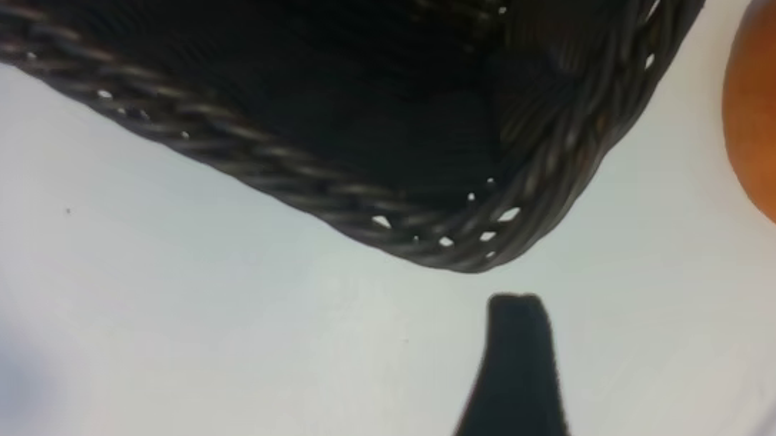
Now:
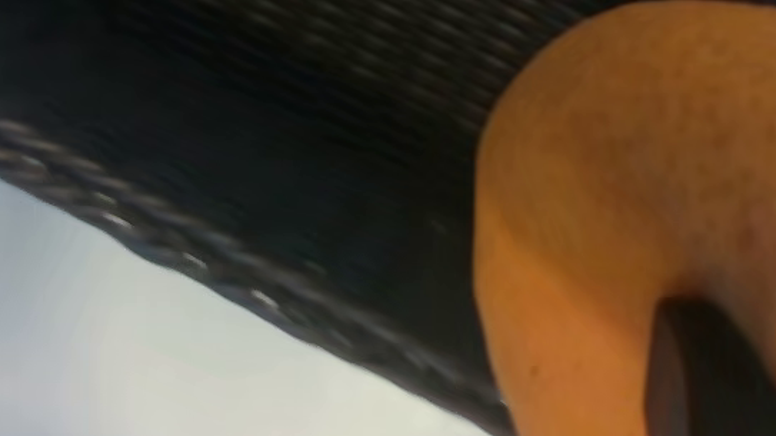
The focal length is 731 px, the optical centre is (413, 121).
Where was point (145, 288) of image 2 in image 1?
[47, 152]
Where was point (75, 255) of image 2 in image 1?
out of view
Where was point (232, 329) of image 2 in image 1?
[138, 197]
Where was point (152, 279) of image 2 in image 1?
[54, 143]
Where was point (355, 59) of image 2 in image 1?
out of view
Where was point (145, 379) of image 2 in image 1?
[48, 248]
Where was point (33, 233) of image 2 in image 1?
out of view
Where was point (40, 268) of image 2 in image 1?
out of view
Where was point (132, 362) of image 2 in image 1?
[35, 230]
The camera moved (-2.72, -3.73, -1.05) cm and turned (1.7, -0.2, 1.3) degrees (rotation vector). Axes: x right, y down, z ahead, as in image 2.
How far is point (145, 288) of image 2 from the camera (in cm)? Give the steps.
Same point in image 1: (47, 152)
Lens distortion: small
Without the rotation = (47, 152) rotated by (-1.7, 0.2, -1.3) degrees = (51, 182)
Shift in y = 182 - 288 = -106 px
Pixels from centre = 182 - 121 = 61 px
Depth = (focal length * move down - pixels from centre * move ahead) / shift = (731 * (-3.73) - 61 * (-1.05)) / (-106) = (-2726.63 - (-64.05)) / (-106) = -2662.58 / (-106) = 25.1 cm
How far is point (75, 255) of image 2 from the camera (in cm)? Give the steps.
Same point in image 1: out of view, so can't triangulate
Depth by eye ≈ 25.7 cm
